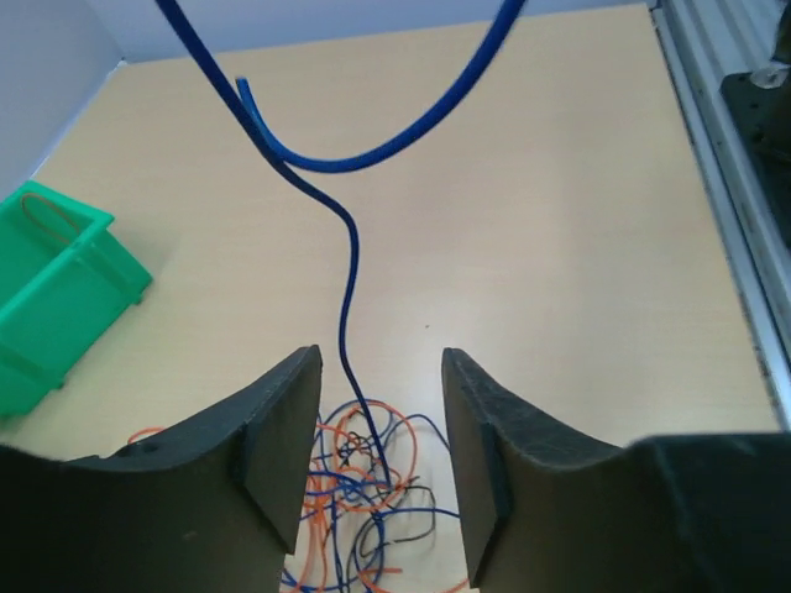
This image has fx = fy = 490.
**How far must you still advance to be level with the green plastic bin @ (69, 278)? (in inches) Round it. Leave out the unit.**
6

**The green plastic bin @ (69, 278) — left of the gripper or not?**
yes

